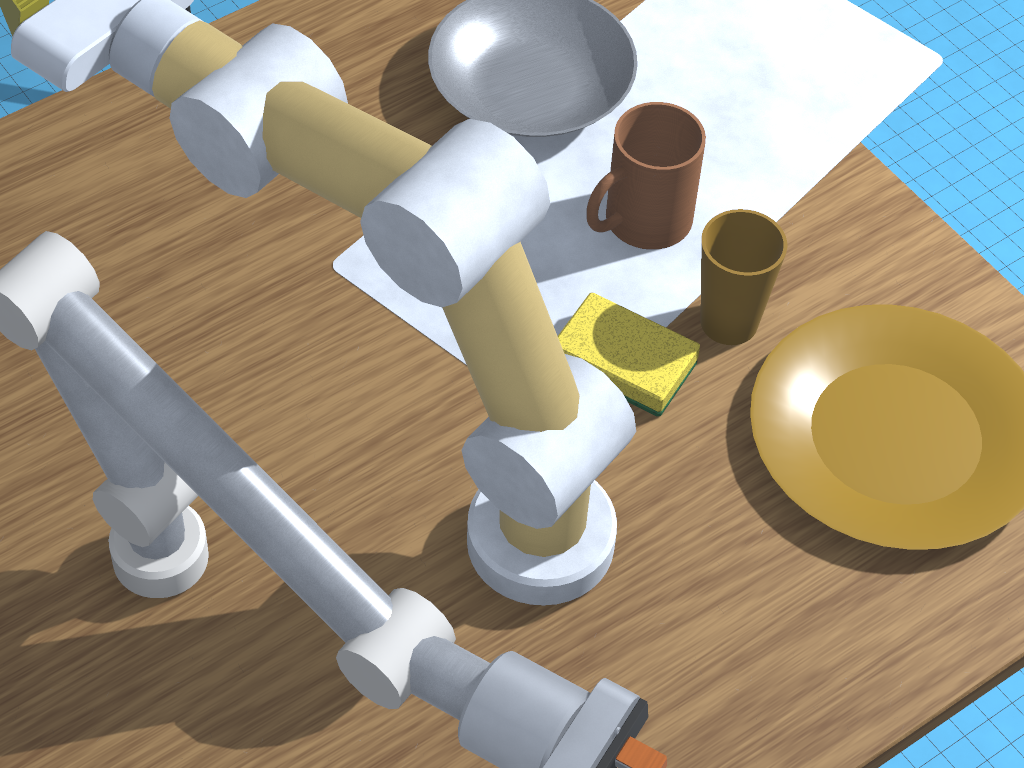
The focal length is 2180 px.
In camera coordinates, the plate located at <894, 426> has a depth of 1.74 meters.
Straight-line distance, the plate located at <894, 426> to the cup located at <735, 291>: 0.17 meters.
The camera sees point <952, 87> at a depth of 3.12 meters.
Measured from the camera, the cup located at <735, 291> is 1.72 meters away.
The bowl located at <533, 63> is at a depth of 1.97 meters.
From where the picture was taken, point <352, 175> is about 1.45 meters away.
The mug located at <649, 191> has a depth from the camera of 1.79 meters.
